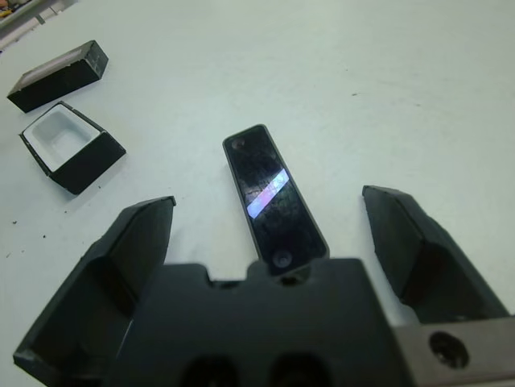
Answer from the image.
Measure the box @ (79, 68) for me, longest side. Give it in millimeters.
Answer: Around 124 mm long.
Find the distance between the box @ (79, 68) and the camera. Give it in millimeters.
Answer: Estimated at 264 mm.
